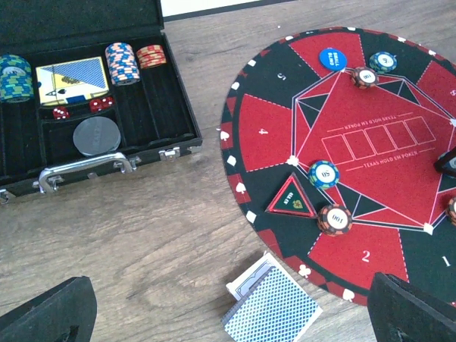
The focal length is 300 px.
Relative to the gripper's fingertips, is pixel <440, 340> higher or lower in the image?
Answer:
Lower.
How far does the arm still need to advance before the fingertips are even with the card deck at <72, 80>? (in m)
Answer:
0.370 m.
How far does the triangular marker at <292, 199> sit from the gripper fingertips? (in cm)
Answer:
31.5 cm.
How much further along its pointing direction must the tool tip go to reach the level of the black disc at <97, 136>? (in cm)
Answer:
31.5 cm.
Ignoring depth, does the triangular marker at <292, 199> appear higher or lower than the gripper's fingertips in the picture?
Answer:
Higher.
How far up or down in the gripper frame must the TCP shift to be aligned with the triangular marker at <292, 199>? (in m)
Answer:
0.114 m down.
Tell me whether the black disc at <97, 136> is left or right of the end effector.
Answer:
Left.
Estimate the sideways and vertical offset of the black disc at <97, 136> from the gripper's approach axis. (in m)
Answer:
0.180 m left, 0.037 m down.
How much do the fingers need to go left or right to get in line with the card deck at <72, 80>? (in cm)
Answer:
22.6 cm left.
